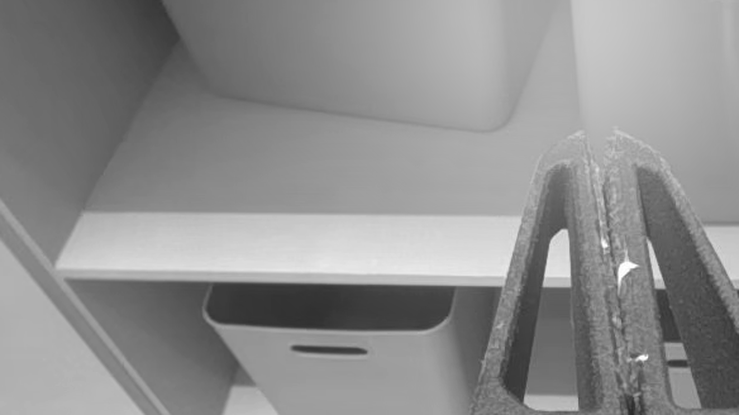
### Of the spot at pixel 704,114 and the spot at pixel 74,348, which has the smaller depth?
the spot at pixel 704,114

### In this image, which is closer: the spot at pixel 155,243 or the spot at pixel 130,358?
the spot at pixel 155,243

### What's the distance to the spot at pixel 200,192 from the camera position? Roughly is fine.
0.83 m

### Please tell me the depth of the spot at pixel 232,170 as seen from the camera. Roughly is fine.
0.85 m

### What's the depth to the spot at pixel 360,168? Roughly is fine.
0.81 m

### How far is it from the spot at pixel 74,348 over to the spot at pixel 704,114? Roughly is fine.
0.64 m

